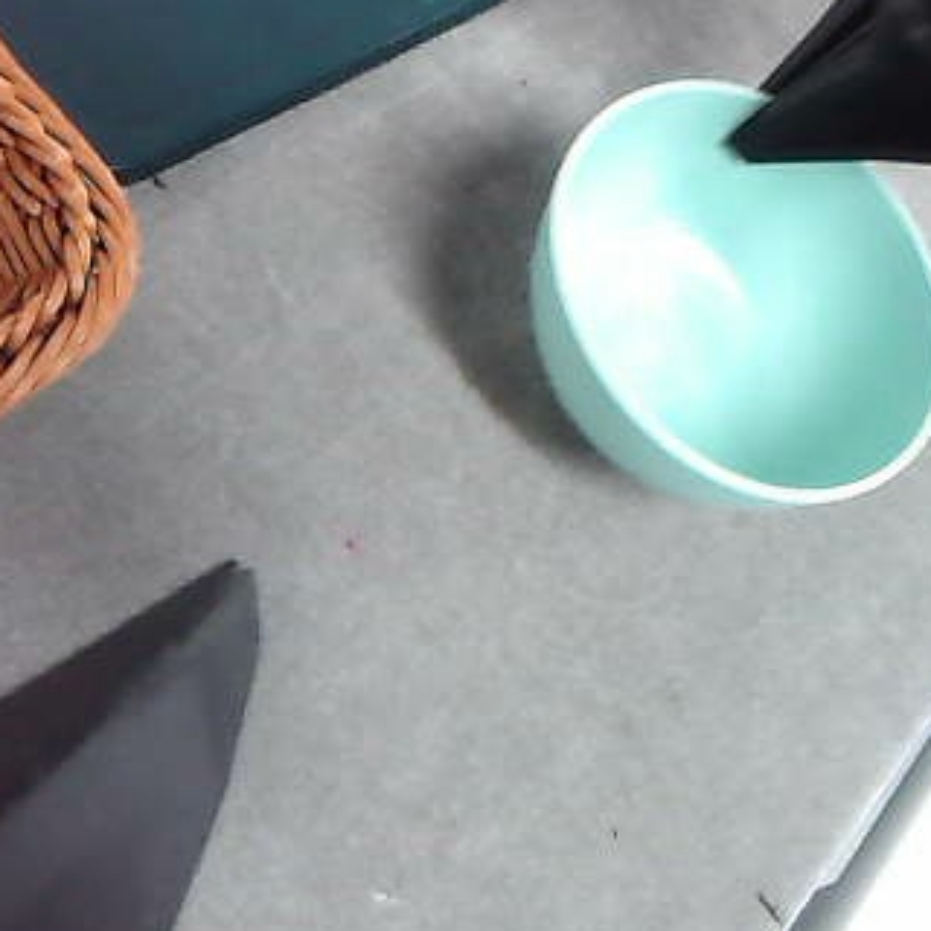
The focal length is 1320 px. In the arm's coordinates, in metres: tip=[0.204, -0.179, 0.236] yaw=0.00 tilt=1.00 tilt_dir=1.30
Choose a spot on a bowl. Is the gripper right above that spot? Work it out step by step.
Bowl: at (743, 333)
Going straight down, the gripper lands at: (297, 921)
Error right in the picture ≈ 0.110 m
Error up in the picture ≈ 0.167 m
Picture right, in the arm's axes = (cos(yaw), sin(yaw)) = (cos(0.00), sin(0.00)) = (1.000, 0.000)
Picture up, in the arm's axes = (-sin(yaw), cos(yaw)) = (0.000, 1.000)
Move = error right * picture right + error up * picture up = 0.110 * (1.000, 0.000) + 0.167 * (0.000, 1.000) = (0.110, 0.167) m
New position = tip + move = (0.204, -0.179) + (0.110, 0.167) = (0.314, -0.012) m
Distance to move = sqrt(0.110^2 + 0.167^2) = 0.200 m
Lined up (within 0.02 m)? 0.200 >= 0.02, so no
